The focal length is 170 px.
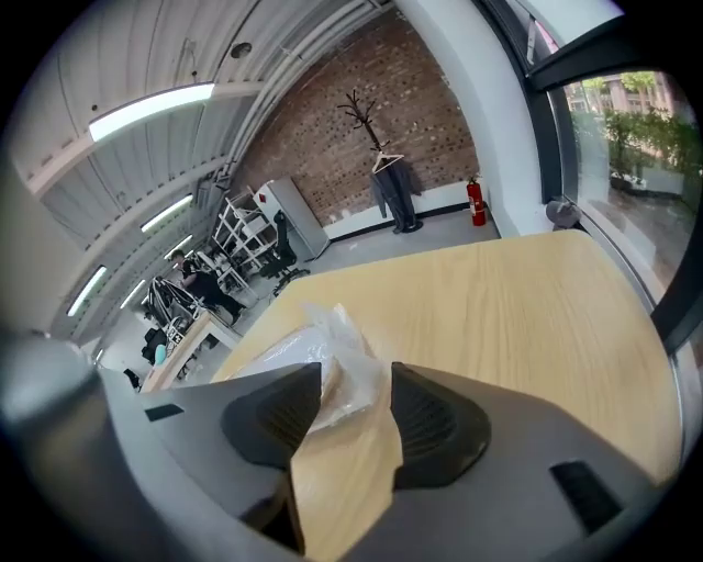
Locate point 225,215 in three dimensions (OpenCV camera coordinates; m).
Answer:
(-2.987, -1.621, 3.180)

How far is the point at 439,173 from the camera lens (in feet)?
5.270

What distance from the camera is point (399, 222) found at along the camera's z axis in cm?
202.7

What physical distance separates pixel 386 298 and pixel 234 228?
450.6 cm

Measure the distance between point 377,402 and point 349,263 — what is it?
204.7cm

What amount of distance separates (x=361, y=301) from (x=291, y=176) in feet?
10.401

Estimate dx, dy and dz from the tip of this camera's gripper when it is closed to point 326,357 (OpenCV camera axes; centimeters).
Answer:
(-2.2, 2.7, 6.8)

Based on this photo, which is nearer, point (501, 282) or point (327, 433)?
point (327, 433)

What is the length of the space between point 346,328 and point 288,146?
314.8 centimetres

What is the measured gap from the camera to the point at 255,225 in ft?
10.755

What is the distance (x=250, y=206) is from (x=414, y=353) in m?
4.450

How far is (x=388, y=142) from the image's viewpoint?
156.3cm

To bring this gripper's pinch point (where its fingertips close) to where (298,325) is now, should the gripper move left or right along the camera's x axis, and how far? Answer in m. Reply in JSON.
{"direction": "left", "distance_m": 0.084}

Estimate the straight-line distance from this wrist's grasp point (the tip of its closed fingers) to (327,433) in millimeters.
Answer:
74

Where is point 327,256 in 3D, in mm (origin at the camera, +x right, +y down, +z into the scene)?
(-424, -475, 2743)

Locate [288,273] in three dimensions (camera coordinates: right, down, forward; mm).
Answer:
(-1033, -172, 2547)

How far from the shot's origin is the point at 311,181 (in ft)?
8.039

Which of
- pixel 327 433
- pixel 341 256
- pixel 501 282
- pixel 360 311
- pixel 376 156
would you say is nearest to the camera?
pixel 327 433

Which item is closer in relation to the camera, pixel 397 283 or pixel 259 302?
pixel 397 283

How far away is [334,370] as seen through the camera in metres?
0.154

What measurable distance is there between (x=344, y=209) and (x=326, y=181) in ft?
1.707

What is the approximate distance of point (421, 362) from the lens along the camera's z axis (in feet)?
0.409

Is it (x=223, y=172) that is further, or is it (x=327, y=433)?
(x=223, y=172)

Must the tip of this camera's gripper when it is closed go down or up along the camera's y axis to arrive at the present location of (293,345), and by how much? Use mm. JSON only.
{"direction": "down", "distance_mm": 30}

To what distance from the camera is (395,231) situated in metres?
2.122

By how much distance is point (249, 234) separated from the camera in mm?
3275

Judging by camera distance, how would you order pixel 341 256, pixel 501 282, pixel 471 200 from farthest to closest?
pixel 341 256 > pixel 471 200 > pixel 501 282
